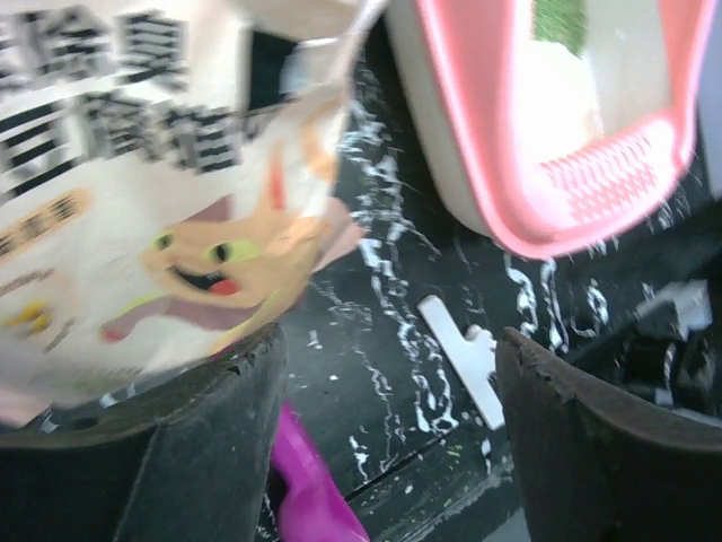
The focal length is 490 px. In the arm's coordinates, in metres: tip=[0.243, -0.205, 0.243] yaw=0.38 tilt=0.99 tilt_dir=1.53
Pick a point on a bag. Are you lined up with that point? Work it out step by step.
Bag: pixel (138, 219)
Where the gripper would land, going straight down: (263, 307)
Gap right in the image ~ -0.062 m
Gap up in the image ~ 0.040 m
Image right, in the arm's axes = (cos(yaw), sin(yaw)) = (cos(0.38), sin(0.38)) = (0.929, 0.371)
Image up, in the arm's axes = (-sin(yaw), cos(yaw)) = (-0.371, 0.929)
Move = gap right * image right + gap up * image up = -0.062 * (0.929, 0.371) + 0.040 * (-0.371, 0.929) = (-0.072, 0.014) m
Target = tip + move = (0.243, -0.205) + (-0.072, 0.014) = (0.171, -0.191) m
Length of the move = sqrt((-0.072)**2 + 0.014**2) = 0.073 m
Lined up (within 0.02 m)? 0.073 >= 0.02, so no
